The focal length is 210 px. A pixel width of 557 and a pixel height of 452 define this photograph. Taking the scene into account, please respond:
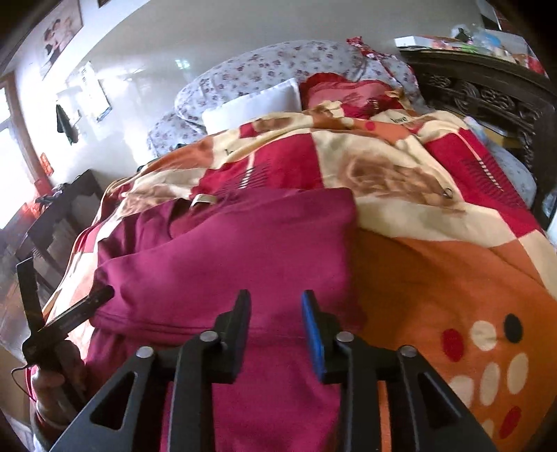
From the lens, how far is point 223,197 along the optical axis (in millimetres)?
300

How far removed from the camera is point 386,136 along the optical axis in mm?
374

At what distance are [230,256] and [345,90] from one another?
788mm

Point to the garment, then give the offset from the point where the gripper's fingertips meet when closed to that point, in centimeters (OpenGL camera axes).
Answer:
(244,250), offset (-2.8, 2.7, -6.0)

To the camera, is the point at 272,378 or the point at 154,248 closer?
the point at 272,378

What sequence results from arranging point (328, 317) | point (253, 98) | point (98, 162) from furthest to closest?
point (98, 162), point (253, 98), point (328, 317)

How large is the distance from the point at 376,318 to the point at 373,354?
0.098m

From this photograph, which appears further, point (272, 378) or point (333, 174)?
point (333, 174)

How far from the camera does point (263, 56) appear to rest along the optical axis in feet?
2.125

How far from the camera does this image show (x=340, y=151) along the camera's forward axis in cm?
34.0

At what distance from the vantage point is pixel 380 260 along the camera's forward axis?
0.174m

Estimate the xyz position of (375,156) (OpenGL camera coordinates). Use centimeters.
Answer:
(17.6, 14.5, -32.5)

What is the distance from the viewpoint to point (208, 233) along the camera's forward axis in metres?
0.218

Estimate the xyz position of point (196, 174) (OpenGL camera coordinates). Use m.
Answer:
(-0.183, 0.153, -0.463)

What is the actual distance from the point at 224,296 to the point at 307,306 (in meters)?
0.100

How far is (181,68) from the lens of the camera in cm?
85.5

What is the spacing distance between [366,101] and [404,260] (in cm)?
64.7

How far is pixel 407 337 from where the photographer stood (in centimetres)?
13.4
